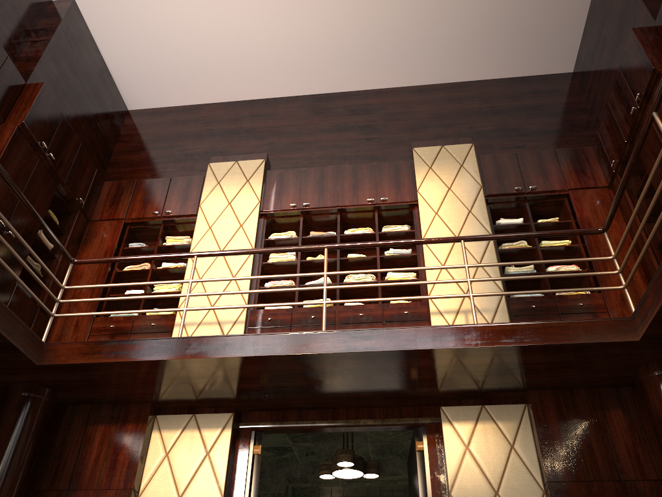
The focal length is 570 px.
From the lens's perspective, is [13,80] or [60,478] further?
[13,80]

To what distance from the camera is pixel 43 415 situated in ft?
13.1

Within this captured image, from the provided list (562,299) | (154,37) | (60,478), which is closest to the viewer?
(60,478)

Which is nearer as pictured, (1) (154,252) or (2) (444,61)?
(1) (154,252)

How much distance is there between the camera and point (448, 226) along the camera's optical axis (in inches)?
199

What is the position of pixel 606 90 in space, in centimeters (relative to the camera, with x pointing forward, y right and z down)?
(579, 278, -160)

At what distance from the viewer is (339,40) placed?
21.2 ft

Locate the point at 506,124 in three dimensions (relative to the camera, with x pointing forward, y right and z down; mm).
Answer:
(6317, 1934, -1364)

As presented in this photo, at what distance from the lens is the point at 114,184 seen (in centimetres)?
595

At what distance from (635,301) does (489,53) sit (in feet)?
11.3

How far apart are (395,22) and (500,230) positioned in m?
2.68

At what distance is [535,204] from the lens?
210 inches

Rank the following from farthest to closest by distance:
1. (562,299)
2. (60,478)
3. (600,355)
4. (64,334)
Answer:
(64,334), (562,299), (60,478), (600,355)

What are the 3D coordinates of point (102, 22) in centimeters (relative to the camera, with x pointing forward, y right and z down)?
(634, -253, -249)

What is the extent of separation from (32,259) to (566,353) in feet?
14.0

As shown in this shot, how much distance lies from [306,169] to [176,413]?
2684 millimetres

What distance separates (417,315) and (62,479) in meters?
2.83

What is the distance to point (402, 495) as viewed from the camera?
5.53 meters

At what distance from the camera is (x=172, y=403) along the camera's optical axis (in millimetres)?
4238

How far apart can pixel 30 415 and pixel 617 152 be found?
5.04 meters

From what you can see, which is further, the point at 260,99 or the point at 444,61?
the point at 260,99

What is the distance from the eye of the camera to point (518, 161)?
552 cm

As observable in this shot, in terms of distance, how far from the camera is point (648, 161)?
176 inches
